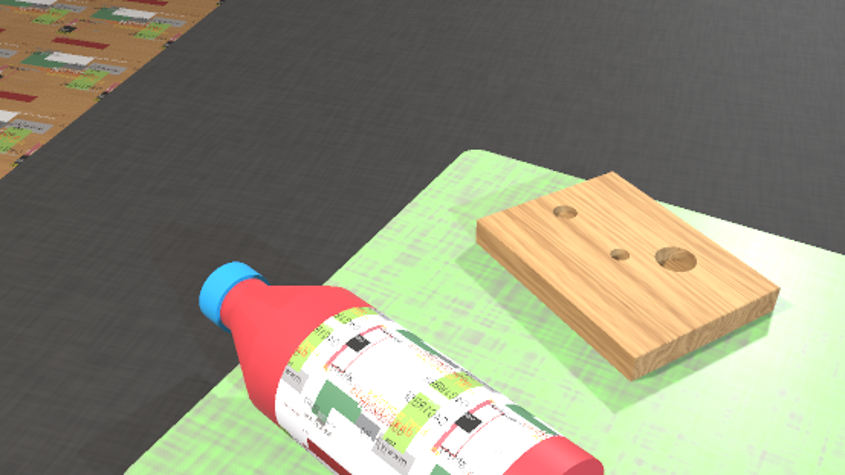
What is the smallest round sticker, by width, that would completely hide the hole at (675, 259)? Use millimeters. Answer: 22 mm
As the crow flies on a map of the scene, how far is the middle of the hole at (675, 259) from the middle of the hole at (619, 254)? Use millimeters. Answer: 29 mm
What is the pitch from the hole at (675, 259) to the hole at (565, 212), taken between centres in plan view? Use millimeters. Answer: 69 mm
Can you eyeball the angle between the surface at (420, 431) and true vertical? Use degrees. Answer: 62°
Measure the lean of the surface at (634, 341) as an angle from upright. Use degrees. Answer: 90°
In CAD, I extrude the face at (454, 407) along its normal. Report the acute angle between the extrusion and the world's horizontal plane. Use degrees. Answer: 89°
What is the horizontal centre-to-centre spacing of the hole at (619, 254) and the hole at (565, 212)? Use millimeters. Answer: 46 mm
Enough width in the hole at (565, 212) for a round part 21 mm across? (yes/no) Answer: no
